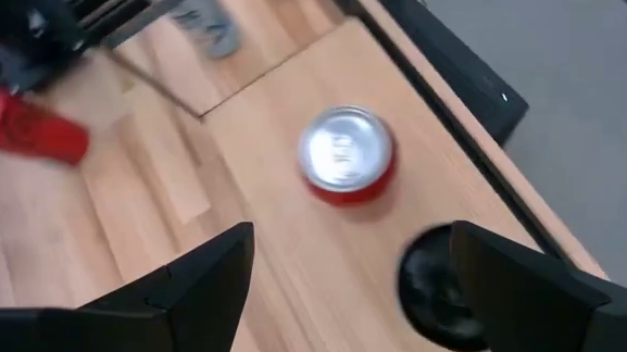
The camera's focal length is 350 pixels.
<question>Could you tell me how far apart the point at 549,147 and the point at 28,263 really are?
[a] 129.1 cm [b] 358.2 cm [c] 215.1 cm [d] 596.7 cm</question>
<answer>a</answer>
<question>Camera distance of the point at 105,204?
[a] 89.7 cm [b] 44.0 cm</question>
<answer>b</answer>
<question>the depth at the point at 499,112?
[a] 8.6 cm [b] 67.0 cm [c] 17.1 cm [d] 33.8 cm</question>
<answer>b</answer>
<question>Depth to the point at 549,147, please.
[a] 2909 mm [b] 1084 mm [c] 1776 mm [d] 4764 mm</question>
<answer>b</answer>
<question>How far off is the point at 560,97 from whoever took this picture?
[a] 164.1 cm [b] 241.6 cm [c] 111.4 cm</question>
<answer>c</answer>
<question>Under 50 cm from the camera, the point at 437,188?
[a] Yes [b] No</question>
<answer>a</answer>
